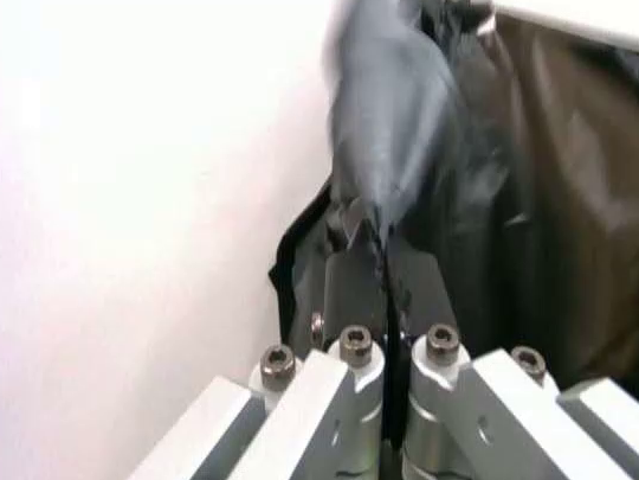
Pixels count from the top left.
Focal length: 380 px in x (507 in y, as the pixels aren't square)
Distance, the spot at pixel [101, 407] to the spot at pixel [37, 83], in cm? Around 16.1 centimeters
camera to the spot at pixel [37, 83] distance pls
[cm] Around 23.7 centimeters
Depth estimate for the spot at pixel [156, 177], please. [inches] Around 10.6 inches
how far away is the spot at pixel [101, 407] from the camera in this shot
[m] Around 0.271 meters
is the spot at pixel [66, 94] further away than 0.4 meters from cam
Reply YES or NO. NO
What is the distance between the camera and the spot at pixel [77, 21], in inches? Around 9.5 inches
